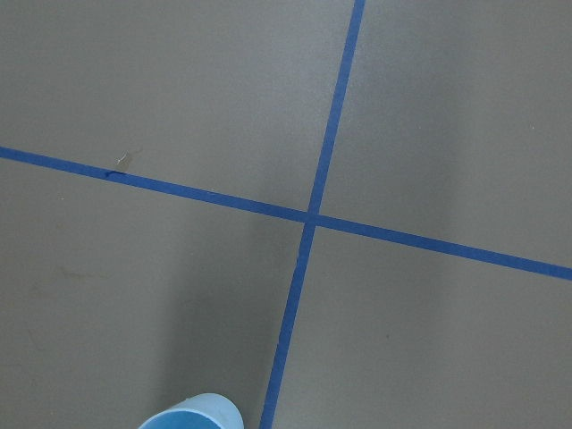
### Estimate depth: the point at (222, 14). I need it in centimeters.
Close to 40.7 centimeters.

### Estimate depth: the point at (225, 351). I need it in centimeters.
About 35.4 centimeters from the camera.

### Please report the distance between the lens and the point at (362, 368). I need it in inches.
Estimated at 13.7 inches.

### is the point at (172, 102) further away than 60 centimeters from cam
no

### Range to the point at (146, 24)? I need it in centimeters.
The point at (146, 24) sits about 40.7 centimeters away.

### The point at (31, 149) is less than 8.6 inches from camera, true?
no

